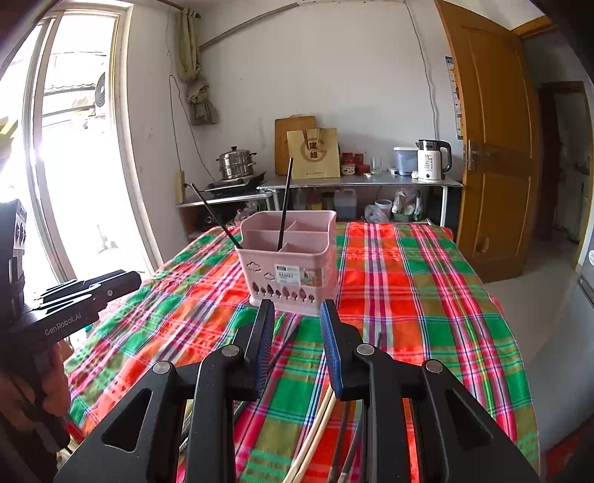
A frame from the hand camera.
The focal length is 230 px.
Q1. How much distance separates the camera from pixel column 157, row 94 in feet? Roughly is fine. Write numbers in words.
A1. four feet

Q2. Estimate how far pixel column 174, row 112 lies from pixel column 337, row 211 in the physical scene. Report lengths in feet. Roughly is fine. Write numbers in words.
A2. five feet

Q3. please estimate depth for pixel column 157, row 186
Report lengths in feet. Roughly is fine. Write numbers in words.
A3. four feet

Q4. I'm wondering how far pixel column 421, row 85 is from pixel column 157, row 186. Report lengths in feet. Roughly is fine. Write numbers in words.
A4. six feet

